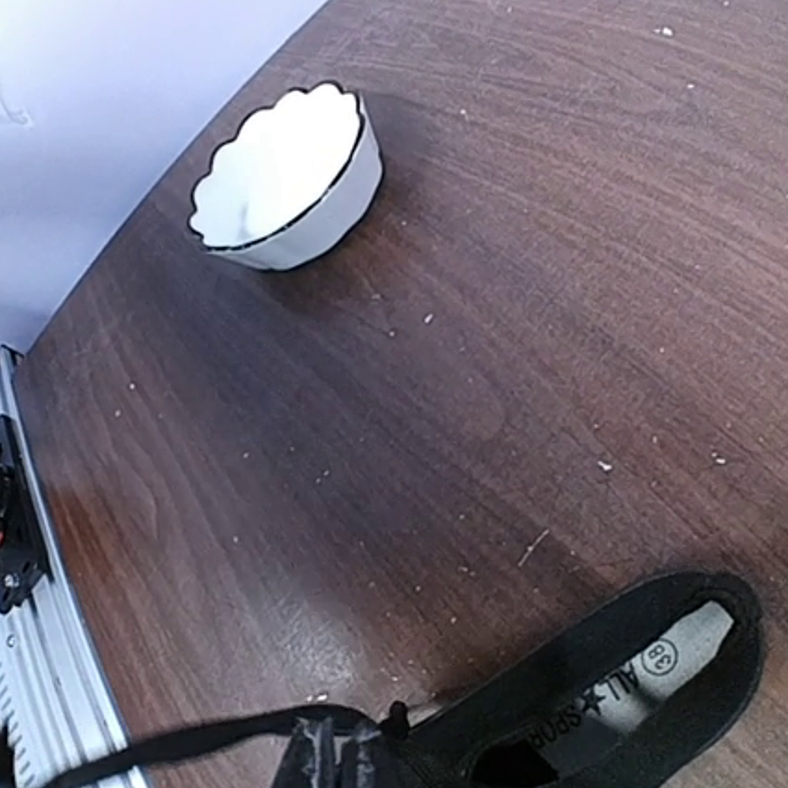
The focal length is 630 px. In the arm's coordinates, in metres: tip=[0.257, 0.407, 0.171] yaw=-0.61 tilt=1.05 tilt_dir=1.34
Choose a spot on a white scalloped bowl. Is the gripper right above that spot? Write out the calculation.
White scalloped bowl: pixel (292, 182)
Going straight down, the gripper lands at: (549, 726)
Gap right in the image ≈ -0.117 m
Gap up in the image ≈ 0.348 m
Image right, in the arm's axes = (cos(yaw), sin(yaw)) = (cos(-0.61), sin(-0.61)) = (0.820, -0.573)
Image up, in the arm's axes = (-sin(yaw), cos(yaw)) = (0.573, 0.820)
Move = gap right × image right + gap up × image up = -0.117 × (0.820, -0.573) + 0.348 × (0.573, 0.820) = (0.103, 0.352) m
Goal = tip + move = (0.257, 0.407) + (0.103, 0.352) = (0.360, 0.759) m
Distance to move = √(0.103² + 0.352²) = 0.367 m
Lined up (within 0.02 m)? 0.367 ≥ 0.02, so no
